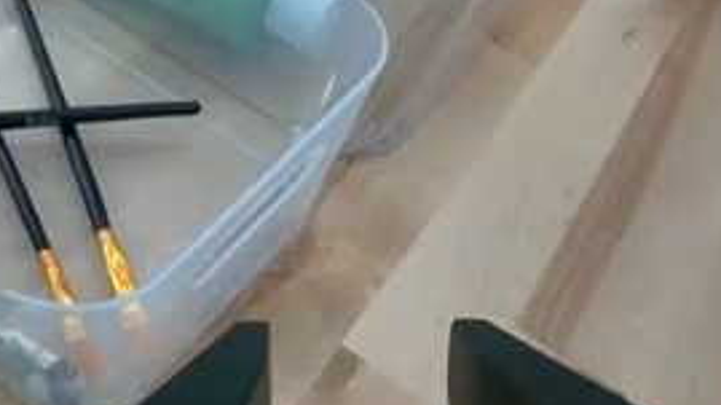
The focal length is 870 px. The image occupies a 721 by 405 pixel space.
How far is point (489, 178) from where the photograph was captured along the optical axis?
34.6cm

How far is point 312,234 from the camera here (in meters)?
0.309

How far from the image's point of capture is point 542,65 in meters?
0.396

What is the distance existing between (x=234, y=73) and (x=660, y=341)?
0.609 feet

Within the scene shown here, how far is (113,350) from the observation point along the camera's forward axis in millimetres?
214

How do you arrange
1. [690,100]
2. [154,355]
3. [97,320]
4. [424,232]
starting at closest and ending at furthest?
1. [97,320]
2. [154,355]
3. [424,232]
4. [690,100]

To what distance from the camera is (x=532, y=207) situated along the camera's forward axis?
34.2 cm

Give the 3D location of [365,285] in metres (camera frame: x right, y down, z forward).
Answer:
(0.001, 0.029, 0.302)

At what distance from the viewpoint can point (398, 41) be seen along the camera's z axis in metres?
0.330

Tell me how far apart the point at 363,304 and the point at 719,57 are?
23.8 centimetres

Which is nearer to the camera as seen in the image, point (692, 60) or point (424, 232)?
point (424, 232)

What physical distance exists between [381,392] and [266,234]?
63 mm

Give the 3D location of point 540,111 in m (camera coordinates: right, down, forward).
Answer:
(0.075, -0.039, 0.377)

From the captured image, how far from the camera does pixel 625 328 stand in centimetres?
31.7

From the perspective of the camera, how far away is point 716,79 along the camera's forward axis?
16.42 inches

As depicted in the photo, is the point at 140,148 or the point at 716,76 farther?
the point at 716,76

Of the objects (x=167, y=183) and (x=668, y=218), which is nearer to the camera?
(x=167, y=183)

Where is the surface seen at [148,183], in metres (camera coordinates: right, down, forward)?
(-0.076, -0.007, 0.304)

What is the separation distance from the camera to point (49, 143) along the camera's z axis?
30.3cm

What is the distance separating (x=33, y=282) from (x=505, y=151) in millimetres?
190

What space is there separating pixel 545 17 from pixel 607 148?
0.080 meters

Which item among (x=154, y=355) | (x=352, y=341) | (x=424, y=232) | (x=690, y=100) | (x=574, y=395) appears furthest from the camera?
(x=690, y=100)

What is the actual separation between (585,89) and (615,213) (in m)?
0.068
